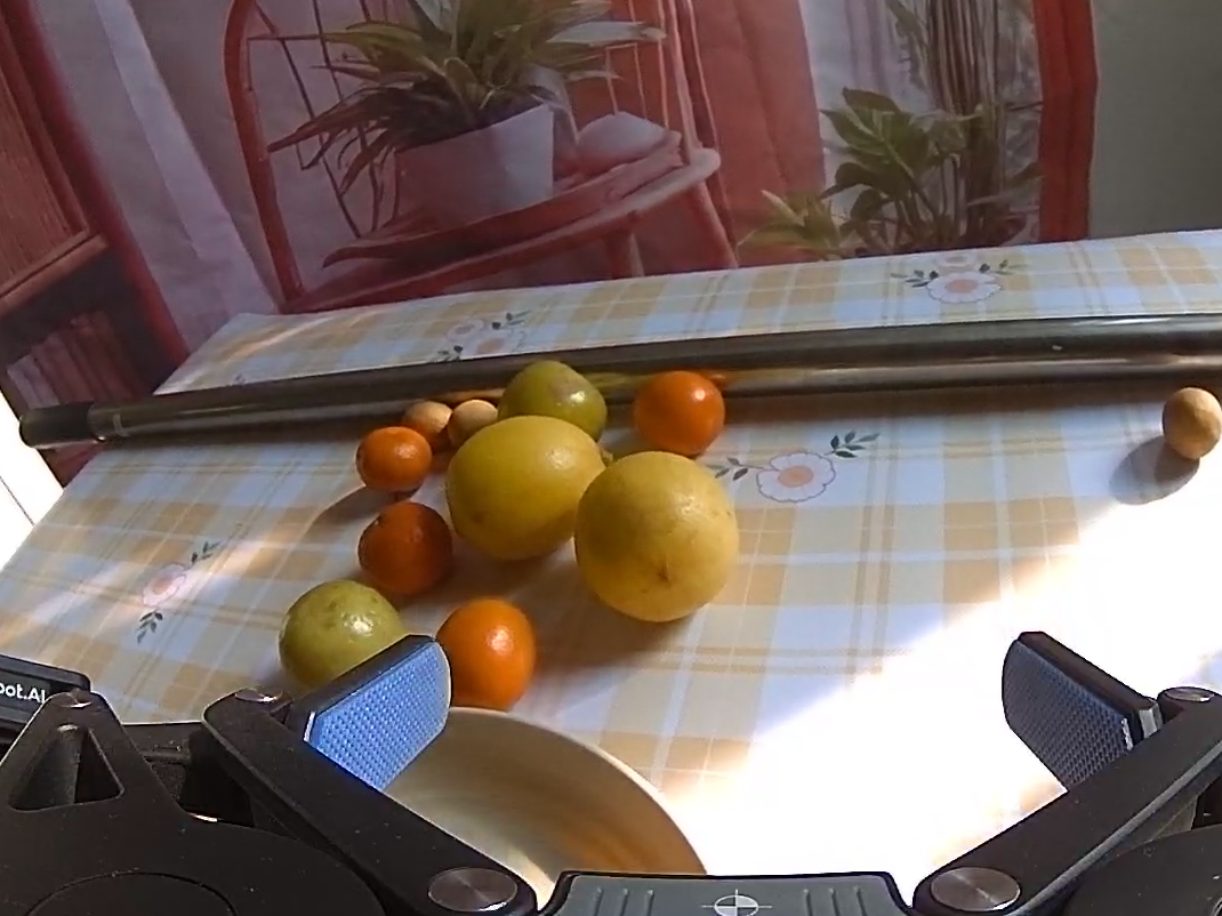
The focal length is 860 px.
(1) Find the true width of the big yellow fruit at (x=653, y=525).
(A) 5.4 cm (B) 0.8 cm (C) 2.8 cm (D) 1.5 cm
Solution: (A) 5.4 cm
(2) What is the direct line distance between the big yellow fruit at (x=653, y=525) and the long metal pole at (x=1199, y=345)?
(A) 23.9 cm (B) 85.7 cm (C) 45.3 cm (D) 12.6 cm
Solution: (A) 23.9 cm
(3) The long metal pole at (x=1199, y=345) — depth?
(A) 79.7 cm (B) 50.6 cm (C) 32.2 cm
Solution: (C) 32.2 cm
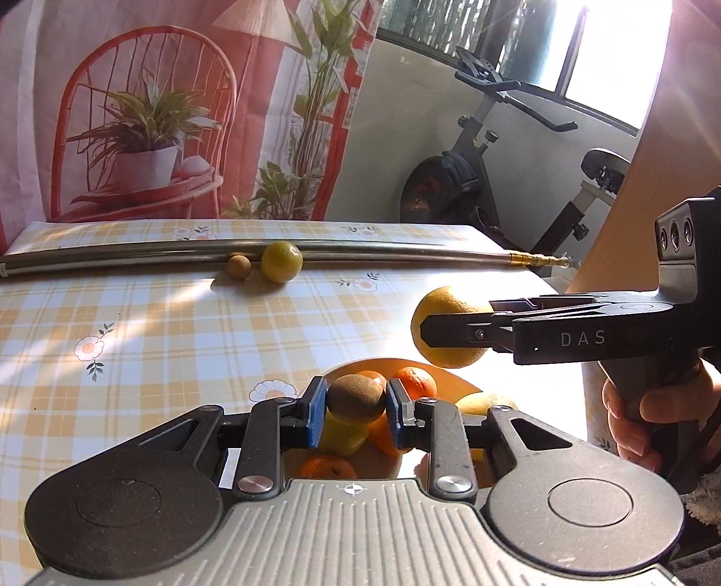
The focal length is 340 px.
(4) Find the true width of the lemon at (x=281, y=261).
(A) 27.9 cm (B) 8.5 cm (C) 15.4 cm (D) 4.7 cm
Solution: (D) 4.7 cm
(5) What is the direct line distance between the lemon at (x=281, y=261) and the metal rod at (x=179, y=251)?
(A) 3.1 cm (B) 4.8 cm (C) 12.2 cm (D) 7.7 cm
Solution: (C) 12.2 cm
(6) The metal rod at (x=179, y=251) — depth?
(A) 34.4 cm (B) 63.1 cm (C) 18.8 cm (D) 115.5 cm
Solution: (A) 34.4 cm
